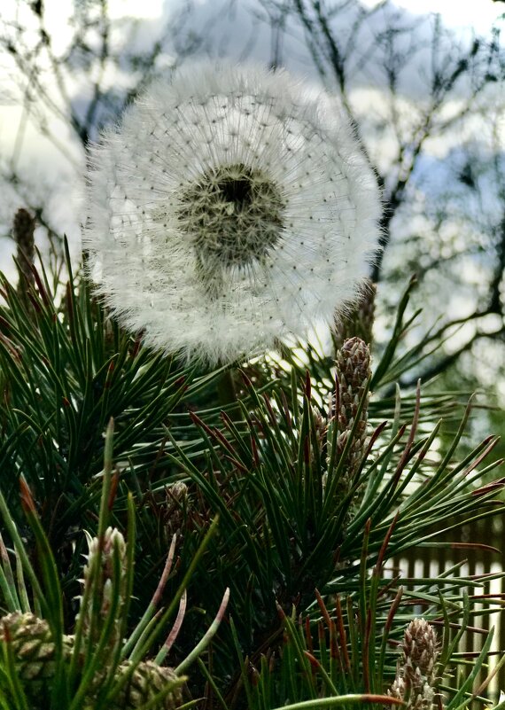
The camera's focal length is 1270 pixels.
> Give me the width of the dark center of dandelion seen at (231,215), please. [cm] Reply in plain English.
Close to 1.7 cm.
> Give the depth of the dandelion seed seen at (229,212) relative to the camera. [cm] Reply in plain English.
21.3 cm, roughly.
> Ignore everything else; how wide is the dandelion seed seen at (229,212)? [cm] Reply in plain English.
Close to 4.9 cm.
> What's the depth to the dark center of dandelion seen at (231,215)? [cm] Reply in plain English.
The dark center of dandelion seen at (231,215) sits about 21.5 cm away.
